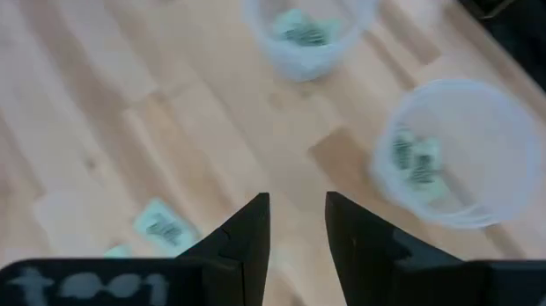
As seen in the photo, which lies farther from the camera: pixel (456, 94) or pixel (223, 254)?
Pixel (456, 94) is further.
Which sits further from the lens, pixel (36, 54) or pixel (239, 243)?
Pixel (36, 54) sits farther back.
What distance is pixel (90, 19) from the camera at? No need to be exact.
Approximately 32 cm.
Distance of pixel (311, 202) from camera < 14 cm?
nope
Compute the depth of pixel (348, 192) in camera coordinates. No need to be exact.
It's 28 cm away.
